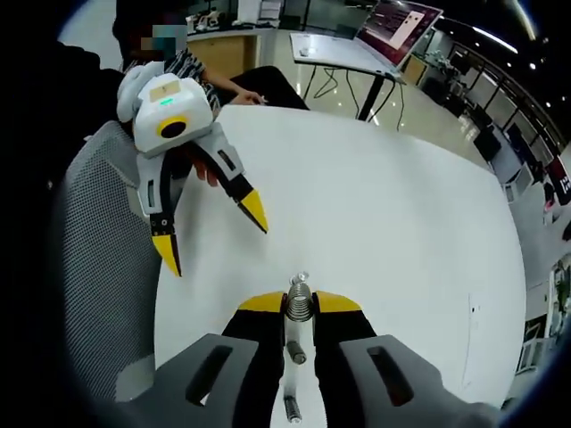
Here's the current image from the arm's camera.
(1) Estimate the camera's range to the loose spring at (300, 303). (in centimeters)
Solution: The distance between the lens and the loose spring at (300, 303) is 10.6 centimeters.
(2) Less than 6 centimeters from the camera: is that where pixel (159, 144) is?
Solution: No
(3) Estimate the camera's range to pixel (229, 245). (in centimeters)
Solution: Measured from the camera, pixel (229, 245) is 24.7 centimeters away.
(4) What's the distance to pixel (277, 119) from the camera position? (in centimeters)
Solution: Pixel (277, 119) lies at roughly 39.0 centimeters from the camera.
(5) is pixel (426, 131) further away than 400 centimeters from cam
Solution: No
